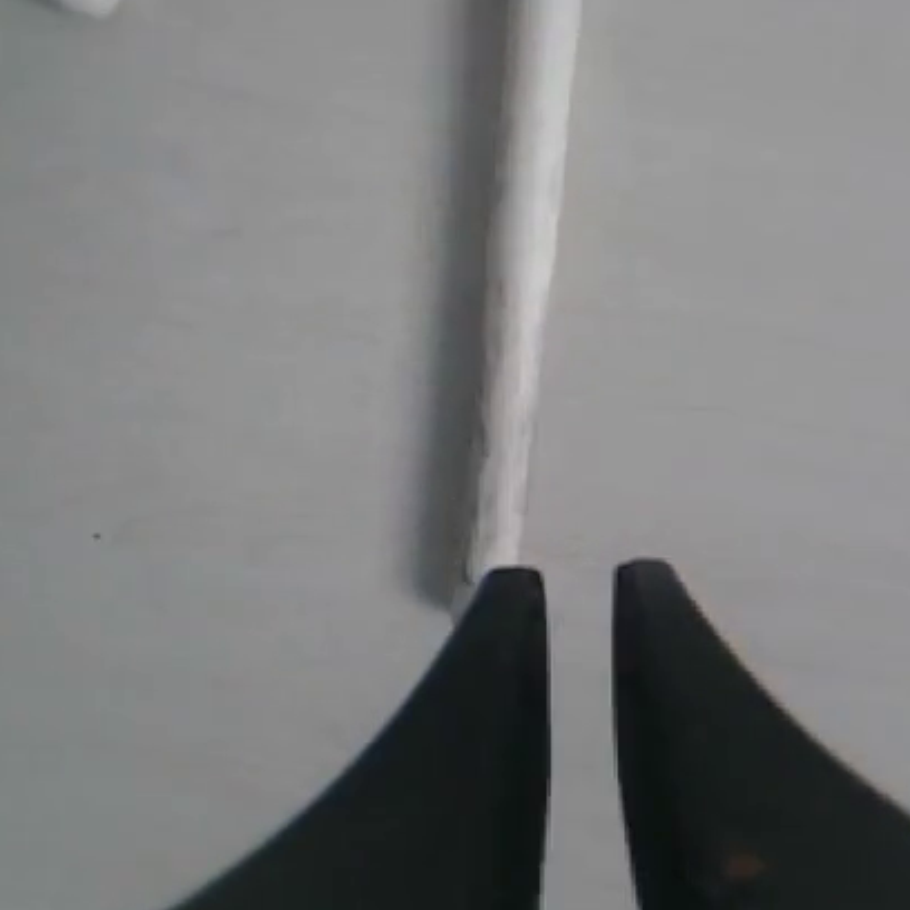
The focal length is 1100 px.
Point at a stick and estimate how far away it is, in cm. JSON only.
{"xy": [547, 1], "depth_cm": 22.8}
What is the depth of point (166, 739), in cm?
28.3
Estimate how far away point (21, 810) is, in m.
0.29
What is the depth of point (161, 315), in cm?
25.3
